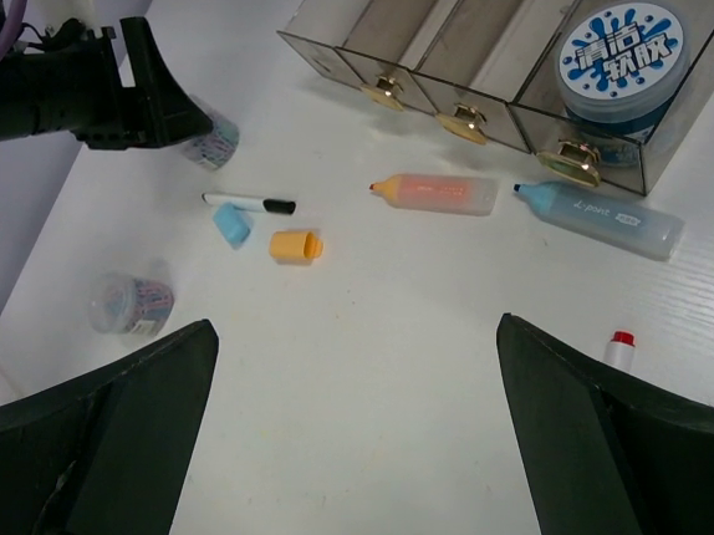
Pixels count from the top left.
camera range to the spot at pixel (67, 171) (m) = 0.72
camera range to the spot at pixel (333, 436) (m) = 0.36
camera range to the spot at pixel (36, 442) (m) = 0.07
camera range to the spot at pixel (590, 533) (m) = 0.09
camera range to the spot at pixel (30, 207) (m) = 0.70
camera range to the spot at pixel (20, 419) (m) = 0.08
